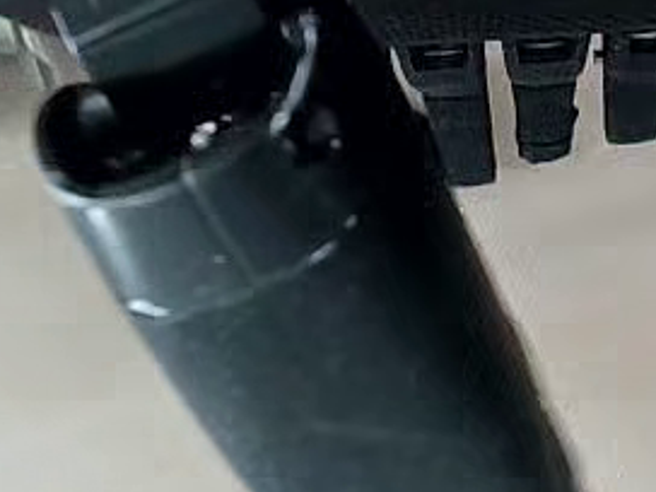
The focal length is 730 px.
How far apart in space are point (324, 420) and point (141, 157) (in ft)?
0.080

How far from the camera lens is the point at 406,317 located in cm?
5.7

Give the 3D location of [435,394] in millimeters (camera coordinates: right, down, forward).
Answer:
(9, 12, 60)

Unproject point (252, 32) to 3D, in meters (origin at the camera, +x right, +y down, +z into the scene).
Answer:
(-0.005, -0.015, 0.051)

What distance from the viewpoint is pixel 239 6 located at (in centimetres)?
5.1

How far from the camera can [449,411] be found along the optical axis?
6.0 centimetres

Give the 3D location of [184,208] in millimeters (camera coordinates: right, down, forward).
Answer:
(-9, -3, 51)

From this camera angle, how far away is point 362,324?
0.056 meters

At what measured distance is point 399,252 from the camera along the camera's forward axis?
55 mm

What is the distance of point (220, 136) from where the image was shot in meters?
0.051

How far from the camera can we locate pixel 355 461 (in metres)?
0.061

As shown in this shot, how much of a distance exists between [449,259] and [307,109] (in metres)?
0.018

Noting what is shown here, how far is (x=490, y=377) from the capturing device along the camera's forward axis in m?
0.063

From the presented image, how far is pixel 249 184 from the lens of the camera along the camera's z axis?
0.166 ft
